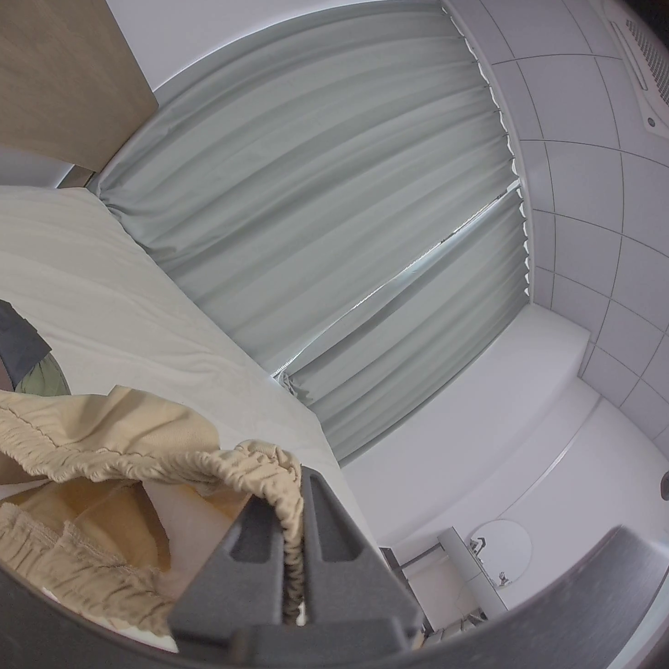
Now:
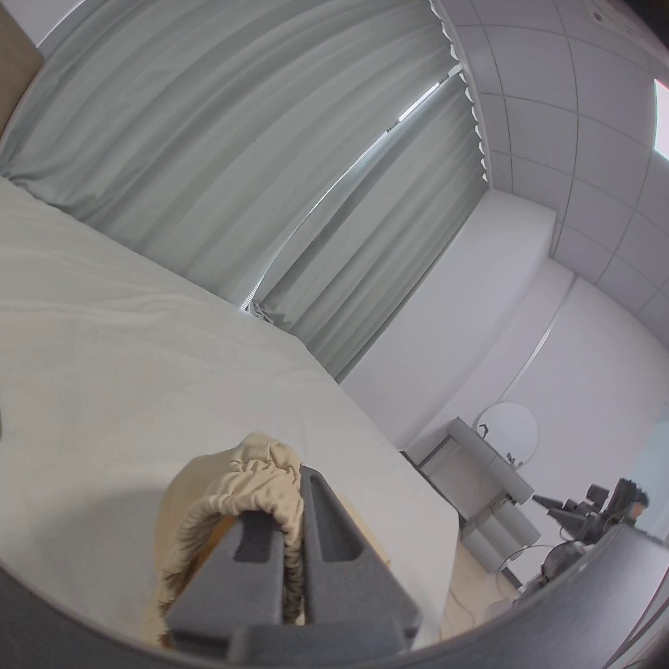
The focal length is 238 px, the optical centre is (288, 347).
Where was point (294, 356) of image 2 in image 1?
[306, 433]
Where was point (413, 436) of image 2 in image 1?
[402, 537]
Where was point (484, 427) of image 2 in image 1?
[481, 540]
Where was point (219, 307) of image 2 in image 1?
[252, 373]
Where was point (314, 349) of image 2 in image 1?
[326, 429]
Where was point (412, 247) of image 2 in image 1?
[443, 352]
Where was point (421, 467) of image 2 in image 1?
[402, 568]
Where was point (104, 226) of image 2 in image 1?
[176, 275]
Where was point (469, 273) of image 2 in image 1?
[494, 386]
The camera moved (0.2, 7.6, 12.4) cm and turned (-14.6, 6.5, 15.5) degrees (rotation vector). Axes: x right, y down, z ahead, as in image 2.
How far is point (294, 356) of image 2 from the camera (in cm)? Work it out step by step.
Match in image 1: (306, 433)
Lens distortion: small
With the camera's turn undone = (306, 433) rotated by (14.6, -6.5, -15.5) degrees = (292, 365)
Parallax in y = 365 - 356 = 9 px, too small to triangulate
Depth by eye ≈ 123.6 cm
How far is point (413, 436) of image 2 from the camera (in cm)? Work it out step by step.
Match in image 1: (402, 537)
Lens distortion: too large to triangulate
Depth by eye ≈ 188.5 cm
